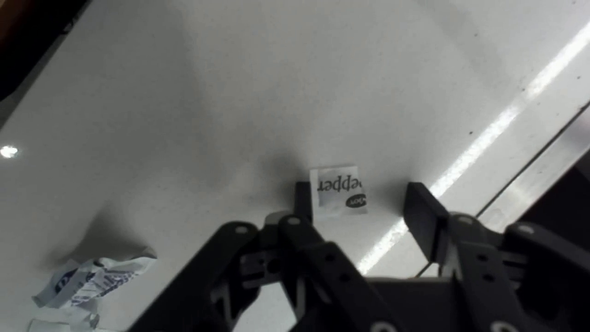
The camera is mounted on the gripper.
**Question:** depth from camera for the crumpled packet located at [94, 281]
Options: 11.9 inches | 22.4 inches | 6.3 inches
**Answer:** 6.3 inches

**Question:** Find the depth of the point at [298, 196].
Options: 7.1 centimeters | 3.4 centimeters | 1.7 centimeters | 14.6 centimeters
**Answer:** 14.6 centimeters

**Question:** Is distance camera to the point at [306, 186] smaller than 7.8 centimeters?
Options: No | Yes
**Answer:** No

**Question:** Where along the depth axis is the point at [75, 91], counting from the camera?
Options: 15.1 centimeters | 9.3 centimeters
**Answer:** 15.1 centimeters

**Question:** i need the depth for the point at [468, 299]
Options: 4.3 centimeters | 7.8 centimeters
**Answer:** 7.8 centimeters

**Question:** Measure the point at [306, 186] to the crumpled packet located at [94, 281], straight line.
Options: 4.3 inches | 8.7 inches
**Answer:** 4.3 inches

